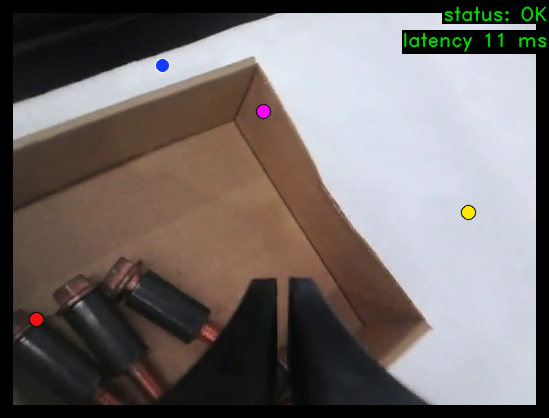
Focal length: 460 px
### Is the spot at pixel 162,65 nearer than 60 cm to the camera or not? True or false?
True

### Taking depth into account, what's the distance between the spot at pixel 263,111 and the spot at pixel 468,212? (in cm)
16.4 cm

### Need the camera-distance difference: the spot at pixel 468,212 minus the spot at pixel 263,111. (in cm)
7.9 cm

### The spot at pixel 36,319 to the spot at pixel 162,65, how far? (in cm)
14.9 cm

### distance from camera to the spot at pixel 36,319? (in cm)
18.6 cm

